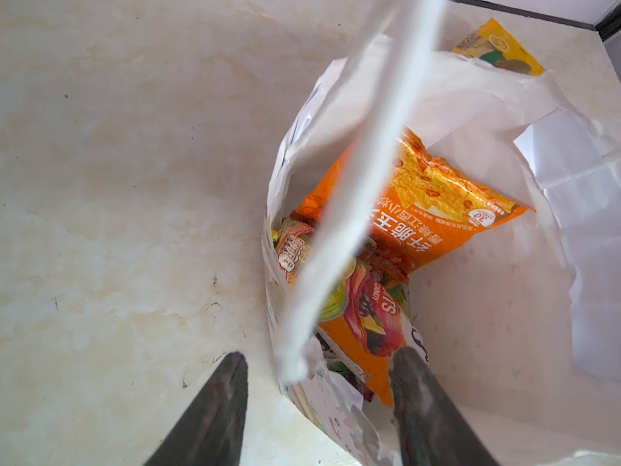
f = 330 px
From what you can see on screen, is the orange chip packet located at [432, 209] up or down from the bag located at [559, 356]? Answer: up
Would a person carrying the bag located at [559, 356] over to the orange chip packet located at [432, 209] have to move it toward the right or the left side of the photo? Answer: left
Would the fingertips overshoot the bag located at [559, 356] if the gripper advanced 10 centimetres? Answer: yes
